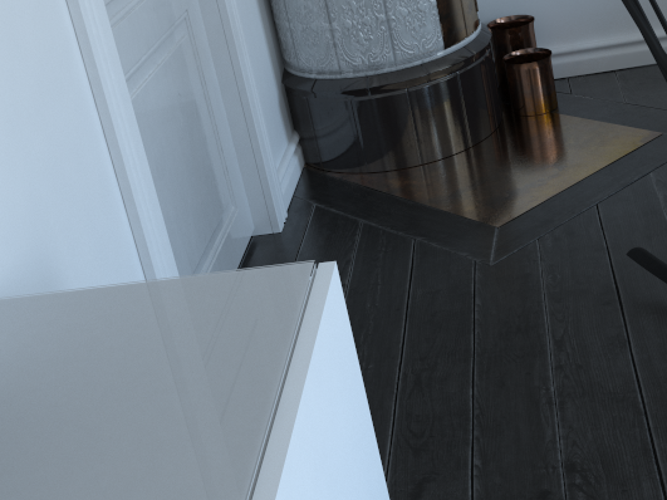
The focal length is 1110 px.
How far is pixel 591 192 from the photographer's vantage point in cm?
327

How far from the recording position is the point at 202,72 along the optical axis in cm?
311

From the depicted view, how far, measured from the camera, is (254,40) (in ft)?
11.5

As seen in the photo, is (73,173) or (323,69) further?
(323,69)

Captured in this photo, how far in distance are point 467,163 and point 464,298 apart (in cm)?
87

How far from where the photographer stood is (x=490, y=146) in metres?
3.73

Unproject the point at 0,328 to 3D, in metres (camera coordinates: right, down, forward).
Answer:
(-3.17, 0.74, 10.56)

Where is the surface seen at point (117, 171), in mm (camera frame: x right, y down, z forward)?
(-443, -160, 2248)

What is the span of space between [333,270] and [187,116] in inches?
59.7

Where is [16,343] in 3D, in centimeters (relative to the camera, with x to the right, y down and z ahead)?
(-299, 88, 1051)

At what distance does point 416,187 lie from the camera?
3544 millimetres

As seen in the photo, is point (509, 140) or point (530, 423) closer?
point (530, 423)

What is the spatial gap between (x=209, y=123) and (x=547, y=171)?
1.07 metres

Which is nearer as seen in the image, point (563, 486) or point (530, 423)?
point (563, 486)

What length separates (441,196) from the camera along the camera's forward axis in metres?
3.44

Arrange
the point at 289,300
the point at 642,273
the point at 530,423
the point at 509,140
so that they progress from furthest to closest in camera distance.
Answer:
1. the point at 289,300
2. the point at 509,140
3. the point at 642,273
4. the point at 530,423

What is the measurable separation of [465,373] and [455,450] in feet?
0.90

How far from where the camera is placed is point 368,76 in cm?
359

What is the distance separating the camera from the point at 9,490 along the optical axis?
9803 millimetres

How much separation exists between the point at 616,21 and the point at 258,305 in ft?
23.1

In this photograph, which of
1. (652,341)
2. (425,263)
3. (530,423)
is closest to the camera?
(530,423)

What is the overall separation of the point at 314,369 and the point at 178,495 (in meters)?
8.90

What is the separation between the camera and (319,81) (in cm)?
367
